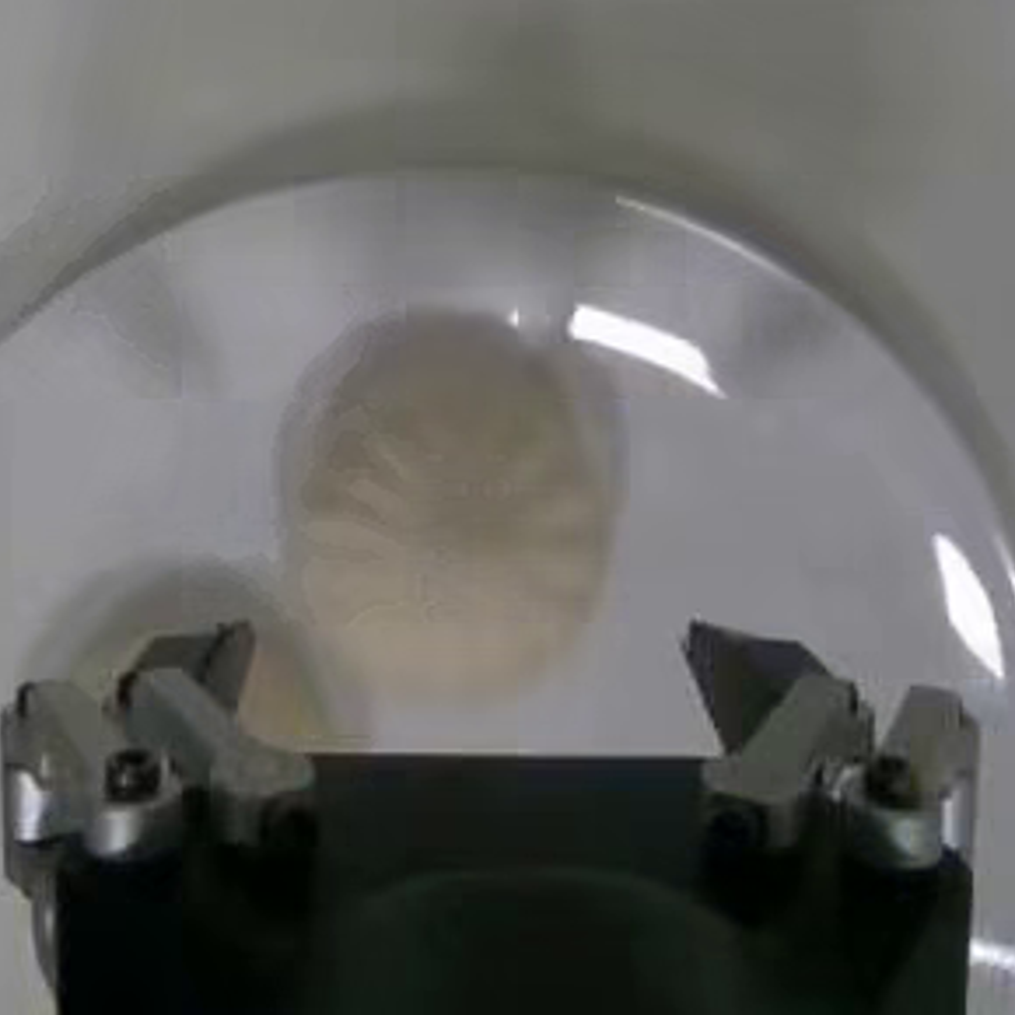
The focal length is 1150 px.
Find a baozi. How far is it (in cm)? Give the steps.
Location: (449, 505)
Edge pixels: (435, 697), (461, 313)
Span in the image = √((461 - 435)² + (697 - 313)²) = 385 px
Physical span ≈ 9.8 cm
Distance = focal length × physical span / span in the image = 1150 × 9.8 / 385 = 29.3 cm
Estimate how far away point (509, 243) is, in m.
0.270
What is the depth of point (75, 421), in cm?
26.6
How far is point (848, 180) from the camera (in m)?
0.305
